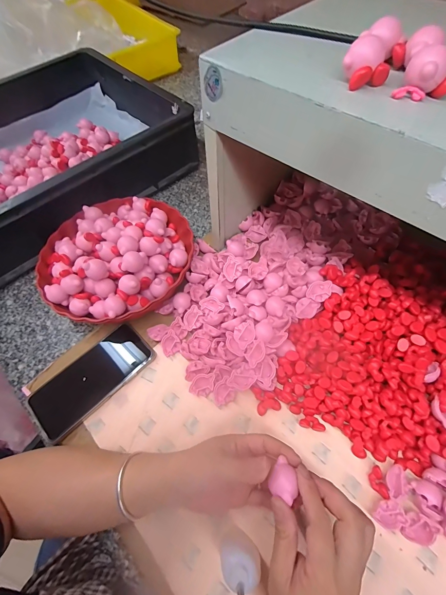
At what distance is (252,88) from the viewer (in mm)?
247

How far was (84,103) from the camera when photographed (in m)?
0.713

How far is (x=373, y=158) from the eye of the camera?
218 mm

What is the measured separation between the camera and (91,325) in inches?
17.43

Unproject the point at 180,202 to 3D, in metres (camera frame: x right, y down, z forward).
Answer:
(-0.086, -0.194, 0.576)

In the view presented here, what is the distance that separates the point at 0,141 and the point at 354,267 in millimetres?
811

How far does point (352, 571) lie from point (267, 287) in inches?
11.92

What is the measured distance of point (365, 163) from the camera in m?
0.223

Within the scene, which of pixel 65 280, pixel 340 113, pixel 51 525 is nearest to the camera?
pixel 340 113

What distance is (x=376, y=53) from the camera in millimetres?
214

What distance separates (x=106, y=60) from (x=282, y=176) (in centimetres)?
48.7

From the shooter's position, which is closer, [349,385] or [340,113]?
[340,113]

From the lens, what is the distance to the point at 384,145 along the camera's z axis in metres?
0.207

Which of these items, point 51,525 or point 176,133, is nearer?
point 51,525

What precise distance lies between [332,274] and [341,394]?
0.158 meters

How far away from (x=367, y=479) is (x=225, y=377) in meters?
0.200

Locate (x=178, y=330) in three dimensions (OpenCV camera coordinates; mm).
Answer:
(-65, 48, 414)

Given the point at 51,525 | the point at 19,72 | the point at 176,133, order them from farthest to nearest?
1. the point at 19,72
2. the point at 176,133
3. the point at 51,525

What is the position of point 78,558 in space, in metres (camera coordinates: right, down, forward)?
(-0.207, 0.374, 0.403)

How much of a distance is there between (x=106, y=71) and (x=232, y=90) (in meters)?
0.581

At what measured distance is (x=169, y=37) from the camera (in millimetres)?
756

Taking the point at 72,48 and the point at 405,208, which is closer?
the point at 405,208

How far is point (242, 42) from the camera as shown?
0.913ft
